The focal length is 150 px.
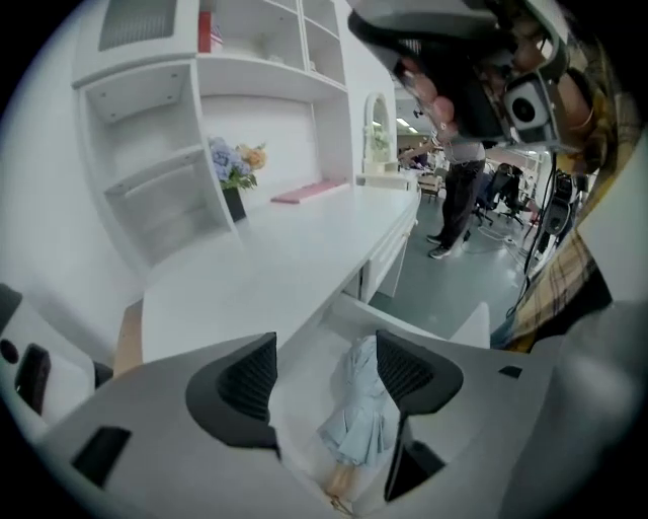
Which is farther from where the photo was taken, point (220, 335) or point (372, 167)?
point (372, 167)

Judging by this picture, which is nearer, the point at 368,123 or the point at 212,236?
the point at 212,236

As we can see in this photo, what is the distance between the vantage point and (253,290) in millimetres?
212

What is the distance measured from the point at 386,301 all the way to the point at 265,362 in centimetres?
112.9

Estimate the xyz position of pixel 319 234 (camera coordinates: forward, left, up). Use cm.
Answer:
(33.8, 1.2, 5.3)

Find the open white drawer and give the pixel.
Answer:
[472, 330]

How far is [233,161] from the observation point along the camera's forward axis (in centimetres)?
35.1

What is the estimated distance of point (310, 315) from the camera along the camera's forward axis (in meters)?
0.173

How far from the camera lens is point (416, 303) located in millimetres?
1003

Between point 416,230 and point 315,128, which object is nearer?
point 315,128

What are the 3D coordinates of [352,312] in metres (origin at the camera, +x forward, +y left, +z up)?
(0.343, -0.065, -0.128)

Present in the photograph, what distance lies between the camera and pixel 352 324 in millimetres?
358

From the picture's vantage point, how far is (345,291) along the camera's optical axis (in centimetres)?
36.2

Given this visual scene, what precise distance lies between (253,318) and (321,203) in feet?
1.574

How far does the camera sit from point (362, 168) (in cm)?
129.0

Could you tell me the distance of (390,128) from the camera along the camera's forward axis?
4.471 feet

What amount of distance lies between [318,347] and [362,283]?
0.183 m

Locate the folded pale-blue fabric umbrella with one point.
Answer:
(363, 412)

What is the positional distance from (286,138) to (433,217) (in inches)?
102.49
